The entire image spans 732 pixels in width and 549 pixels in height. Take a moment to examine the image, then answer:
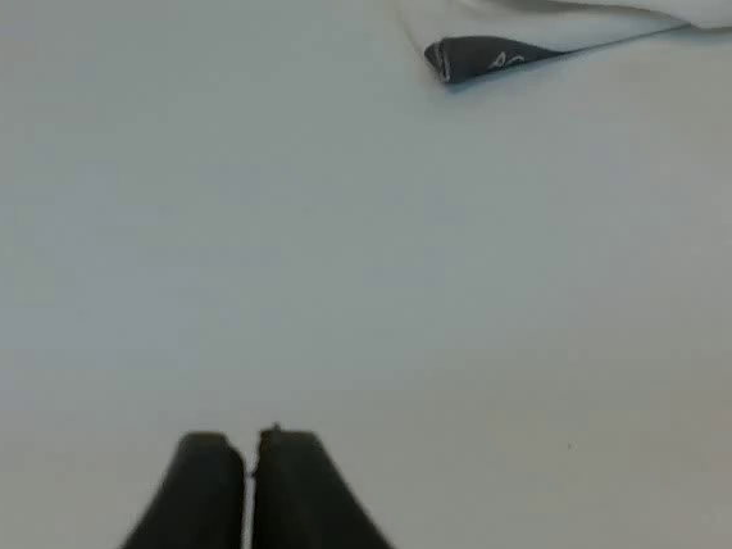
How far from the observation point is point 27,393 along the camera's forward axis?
302mm

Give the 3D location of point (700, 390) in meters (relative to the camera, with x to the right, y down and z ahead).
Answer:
(0.083, 0.029, 0.307)

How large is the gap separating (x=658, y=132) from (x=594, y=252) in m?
0.061

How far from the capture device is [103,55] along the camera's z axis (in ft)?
1.374

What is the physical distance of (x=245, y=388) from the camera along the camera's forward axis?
305mm

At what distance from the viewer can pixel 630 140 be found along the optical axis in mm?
380

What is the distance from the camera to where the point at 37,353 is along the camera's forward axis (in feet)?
1.024

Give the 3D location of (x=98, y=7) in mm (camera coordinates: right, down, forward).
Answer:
(-105, -105, 443)

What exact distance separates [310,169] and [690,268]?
116 millimetres

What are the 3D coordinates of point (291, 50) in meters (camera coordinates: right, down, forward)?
(-0.027, -0.082, 0.420)

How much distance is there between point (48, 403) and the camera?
11.80 inches

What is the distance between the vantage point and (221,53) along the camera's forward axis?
0.419m

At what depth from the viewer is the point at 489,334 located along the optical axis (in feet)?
1.048

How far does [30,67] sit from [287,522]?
0.352 metres

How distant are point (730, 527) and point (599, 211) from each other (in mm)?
110

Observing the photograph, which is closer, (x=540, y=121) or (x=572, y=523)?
(x=572, y=523)

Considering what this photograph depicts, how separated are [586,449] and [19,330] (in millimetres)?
155

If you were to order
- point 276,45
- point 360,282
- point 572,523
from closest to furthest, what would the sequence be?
point 572,523
point 360,282
point 276,45

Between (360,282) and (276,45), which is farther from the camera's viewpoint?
(276,45)

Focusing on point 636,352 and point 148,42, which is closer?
point 636,352

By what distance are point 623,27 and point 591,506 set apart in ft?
0.652

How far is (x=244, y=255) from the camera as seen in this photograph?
341mm

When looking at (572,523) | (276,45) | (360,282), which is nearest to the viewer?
(572,523)
